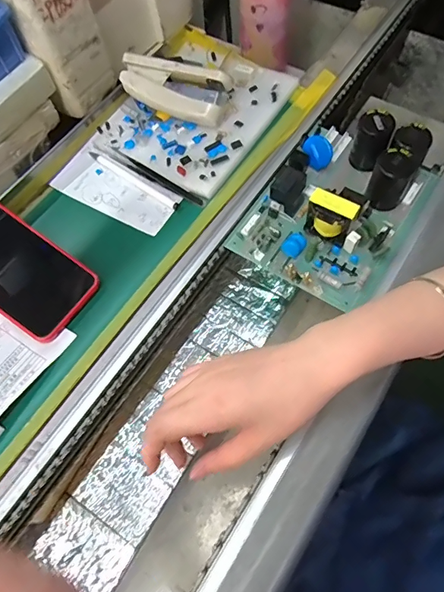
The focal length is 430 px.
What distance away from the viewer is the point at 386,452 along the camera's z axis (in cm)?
48.5

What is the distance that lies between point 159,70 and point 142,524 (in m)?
0.453

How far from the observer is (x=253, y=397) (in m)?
0.266

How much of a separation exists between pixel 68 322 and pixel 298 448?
0.223 m

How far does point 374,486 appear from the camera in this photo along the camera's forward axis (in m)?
0.457

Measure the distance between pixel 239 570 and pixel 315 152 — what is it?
372 millimetres

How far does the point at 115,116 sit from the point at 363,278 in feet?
1.050

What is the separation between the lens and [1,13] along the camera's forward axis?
17.49 inches

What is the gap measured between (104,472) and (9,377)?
141 millimetres

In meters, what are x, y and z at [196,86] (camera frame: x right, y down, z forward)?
(-0.027, -0.222, 0.459)

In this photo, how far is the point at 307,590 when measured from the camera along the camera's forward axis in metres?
0.449

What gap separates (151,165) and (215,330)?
191 millimetres

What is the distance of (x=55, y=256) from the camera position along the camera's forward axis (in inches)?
15.69

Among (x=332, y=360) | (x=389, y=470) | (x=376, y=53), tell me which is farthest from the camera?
(x=376, y=53)

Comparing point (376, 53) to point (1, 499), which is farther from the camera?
point (376, 53)

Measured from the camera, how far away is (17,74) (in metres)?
0.488

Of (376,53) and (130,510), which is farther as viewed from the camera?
(376,53)

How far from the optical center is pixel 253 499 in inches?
12.65

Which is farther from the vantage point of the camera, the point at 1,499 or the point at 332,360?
the point at 1,499

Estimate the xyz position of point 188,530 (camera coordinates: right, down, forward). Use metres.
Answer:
(-0.032, 0.226, 0.419)

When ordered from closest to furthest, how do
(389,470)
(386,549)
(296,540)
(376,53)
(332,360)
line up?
(332,360) → (296,540) → (386,549) → (389,470) → (376,53)

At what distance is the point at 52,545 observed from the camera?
406mm

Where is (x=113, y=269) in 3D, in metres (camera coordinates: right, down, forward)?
(-0.104, -0.026, 0.414)
